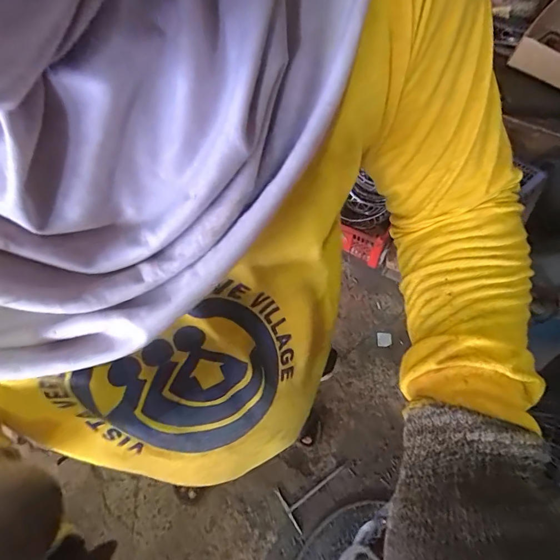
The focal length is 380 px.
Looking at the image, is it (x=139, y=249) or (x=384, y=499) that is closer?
(x=139, y=249)

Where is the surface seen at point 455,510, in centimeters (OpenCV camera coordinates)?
(8.3, 10.8, 17.8)

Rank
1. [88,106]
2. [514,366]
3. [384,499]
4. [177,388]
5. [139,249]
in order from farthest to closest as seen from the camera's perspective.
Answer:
[384,499] > [177,388] > [514,366] > [139,249] > [88,106]

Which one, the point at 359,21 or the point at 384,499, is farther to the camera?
the point at 384,499

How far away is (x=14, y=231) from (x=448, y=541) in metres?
0.228

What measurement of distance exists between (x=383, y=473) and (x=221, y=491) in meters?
0.501

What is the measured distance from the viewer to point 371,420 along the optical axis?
49.30 inches

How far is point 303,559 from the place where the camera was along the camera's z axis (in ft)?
3.494

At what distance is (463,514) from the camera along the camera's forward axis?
17.6cm

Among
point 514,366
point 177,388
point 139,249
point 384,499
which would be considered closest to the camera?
point 139,249

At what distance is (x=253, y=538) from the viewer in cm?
109.3

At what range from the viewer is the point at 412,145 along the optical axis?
0.764 ft

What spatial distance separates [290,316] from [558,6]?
3.735 ft

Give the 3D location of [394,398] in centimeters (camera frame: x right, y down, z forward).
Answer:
(38.8, 40.1, 128.0)

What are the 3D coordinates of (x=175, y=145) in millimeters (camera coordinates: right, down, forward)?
(-44, -57, 160)

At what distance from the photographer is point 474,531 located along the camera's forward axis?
170 mm

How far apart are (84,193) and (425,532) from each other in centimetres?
21.3

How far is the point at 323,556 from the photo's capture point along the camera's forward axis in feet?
3.519

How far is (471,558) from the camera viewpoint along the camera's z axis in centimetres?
16.3

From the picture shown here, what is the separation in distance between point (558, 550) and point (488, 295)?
0.139 meters

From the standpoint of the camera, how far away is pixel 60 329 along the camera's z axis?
165 mm

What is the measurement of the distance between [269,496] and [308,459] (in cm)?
15.8

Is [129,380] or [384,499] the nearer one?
[129,380]
